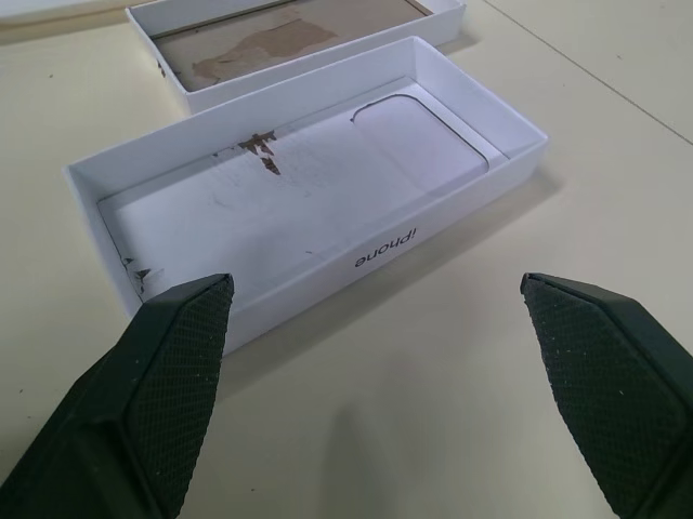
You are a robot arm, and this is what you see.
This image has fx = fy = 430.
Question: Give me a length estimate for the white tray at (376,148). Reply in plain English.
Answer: Judging from the image, the white tray at (376,148) is about 0.209 metres long.

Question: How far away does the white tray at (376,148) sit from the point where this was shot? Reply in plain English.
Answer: The estimated depth of the white tray at (376,148) from the camera is 0.235 metres.

